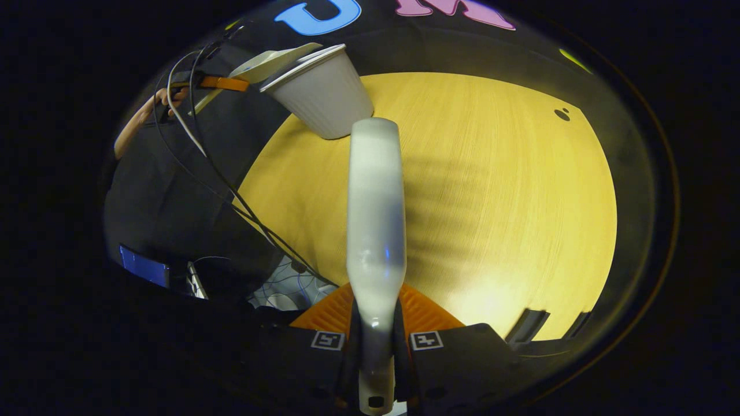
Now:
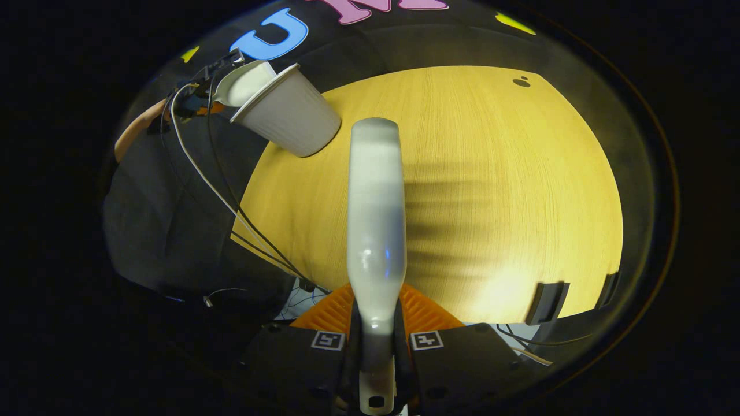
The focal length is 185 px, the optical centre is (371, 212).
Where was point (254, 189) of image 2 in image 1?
[265, 162]
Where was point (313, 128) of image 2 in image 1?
[346, 113]
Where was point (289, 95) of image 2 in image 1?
[329, 75]
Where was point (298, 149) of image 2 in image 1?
[324, 130]
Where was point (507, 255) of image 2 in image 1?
[507, 279]
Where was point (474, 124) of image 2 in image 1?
[509, 147]
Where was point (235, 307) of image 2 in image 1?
[220, 276]
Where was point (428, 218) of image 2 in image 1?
[446, 230]
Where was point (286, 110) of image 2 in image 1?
[324, 89]
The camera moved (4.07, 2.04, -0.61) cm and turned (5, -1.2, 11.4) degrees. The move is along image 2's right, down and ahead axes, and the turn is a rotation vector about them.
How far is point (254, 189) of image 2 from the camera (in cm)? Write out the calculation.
Match in image 1: (265, 162)
Lens distortion: too large to triangulate
Depth by eye ~ 54.9 cm
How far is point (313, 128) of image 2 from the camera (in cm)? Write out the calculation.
Match in image 1: (346, 113)
Lens distortion: too large to triangulate
Depth by eye ~ 35.5 cm
